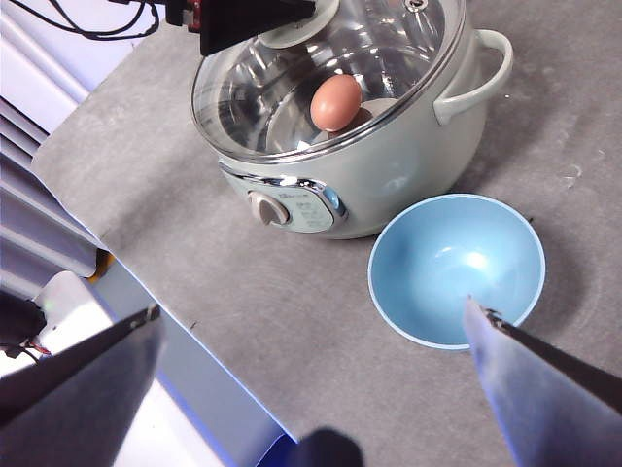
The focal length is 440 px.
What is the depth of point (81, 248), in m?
1.68
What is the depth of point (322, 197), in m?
0.34
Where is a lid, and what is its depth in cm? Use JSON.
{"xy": [254, 89], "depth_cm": 45.3}
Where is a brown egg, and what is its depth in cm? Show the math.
Position in the image: (335, 102)
Edges: (316, 126), (355, 80)
Size in pixels = √((355 - 316)² + (126 - 80)²) = 60 px
True size ≈ 5.5 cm
Distance = focal length · true size / size in pixels = 440 · 5.5 / 60 = 40.3 cm
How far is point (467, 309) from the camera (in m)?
0.11
